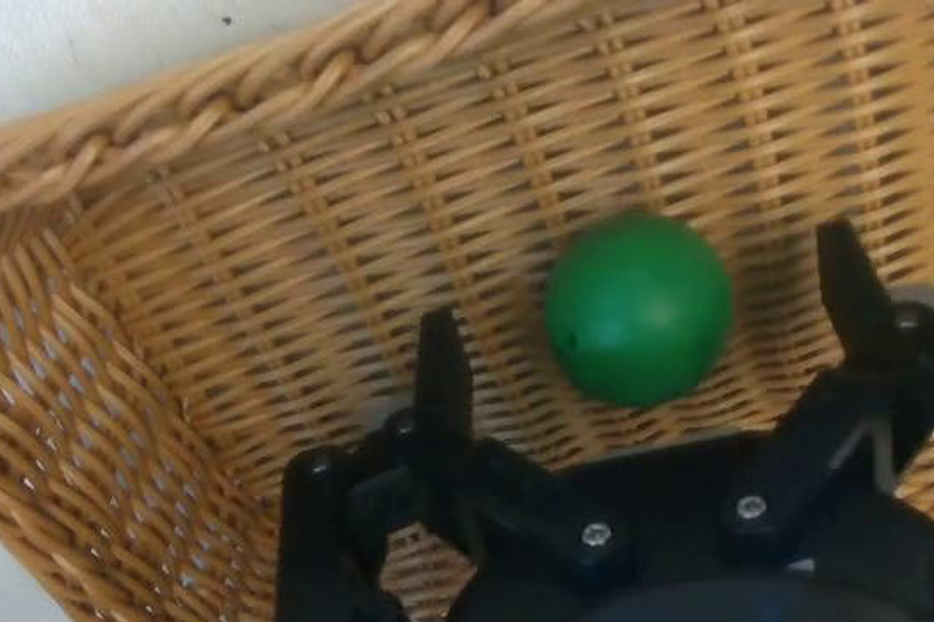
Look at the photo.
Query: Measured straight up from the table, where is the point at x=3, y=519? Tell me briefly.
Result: It's 2.3in up.
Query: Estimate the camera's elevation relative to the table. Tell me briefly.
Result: It's 9.3in up.
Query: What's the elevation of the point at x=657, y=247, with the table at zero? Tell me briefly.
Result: It's 1.1in up.
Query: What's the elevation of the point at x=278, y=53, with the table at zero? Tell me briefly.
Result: It's 2.3in up.
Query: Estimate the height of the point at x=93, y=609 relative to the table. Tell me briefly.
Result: It's 2.2in up.
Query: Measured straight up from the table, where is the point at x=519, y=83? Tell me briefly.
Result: It's 0.0in up.
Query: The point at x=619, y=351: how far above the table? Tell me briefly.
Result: It's 1.6in up.
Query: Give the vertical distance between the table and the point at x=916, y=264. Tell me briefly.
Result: Its height is 0.0in.
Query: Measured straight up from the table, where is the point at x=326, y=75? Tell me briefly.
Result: Its height is 2.3in.
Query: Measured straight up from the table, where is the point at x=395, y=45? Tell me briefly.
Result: It's 2.2in up.
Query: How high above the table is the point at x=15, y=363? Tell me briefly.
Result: Its height is 1.4in.
